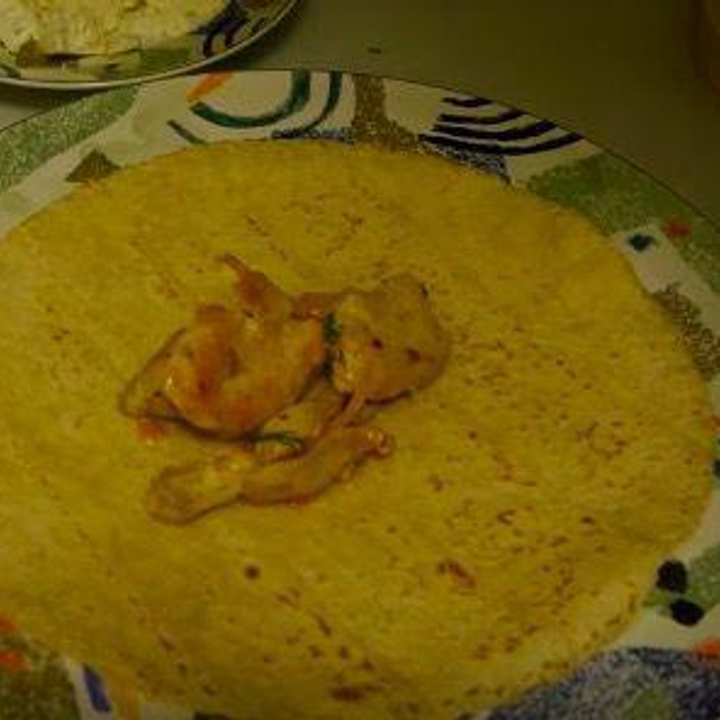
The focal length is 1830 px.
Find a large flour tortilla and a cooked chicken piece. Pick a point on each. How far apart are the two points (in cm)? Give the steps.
Large flour tortilla: at (384, 544), depth ≈ 49.0 cm
Cooked chicken piece: at (263, 478), depth ≈ 49.2 cm
Gap in the image plane ≈ 3.7 cm
Depth gap = 49.2 − 49.0 = 0.2 cm
Distance = √(gap in the image plane² + depth gap²) = √(3.7² + 0.2²) = 3.7 cm
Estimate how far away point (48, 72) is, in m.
0.621
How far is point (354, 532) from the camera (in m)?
0.493
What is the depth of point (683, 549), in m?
0.480
